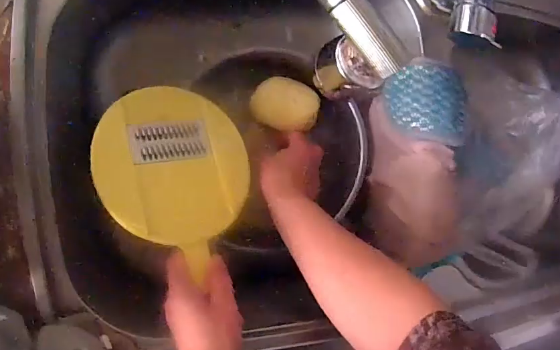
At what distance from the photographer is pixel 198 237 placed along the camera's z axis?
0.37 meters

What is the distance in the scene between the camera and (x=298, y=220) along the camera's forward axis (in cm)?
38.6

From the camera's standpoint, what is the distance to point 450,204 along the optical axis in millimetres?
414

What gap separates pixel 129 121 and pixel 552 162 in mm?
504

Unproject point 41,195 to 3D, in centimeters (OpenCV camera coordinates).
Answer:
(-21.5, 1.2, 32.6)

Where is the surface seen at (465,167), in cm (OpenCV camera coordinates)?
(23.6, -1.4, 49.1)

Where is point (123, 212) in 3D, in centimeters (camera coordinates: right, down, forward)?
(-13.6, 3.0, 34.0)

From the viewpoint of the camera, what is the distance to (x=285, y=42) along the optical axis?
1.590ft

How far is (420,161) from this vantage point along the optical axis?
40.2cm

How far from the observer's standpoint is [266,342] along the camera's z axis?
382mm

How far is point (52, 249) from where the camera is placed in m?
0.33

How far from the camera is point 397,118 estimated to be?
16.65 inches

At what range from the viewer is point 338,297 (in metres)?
0.34
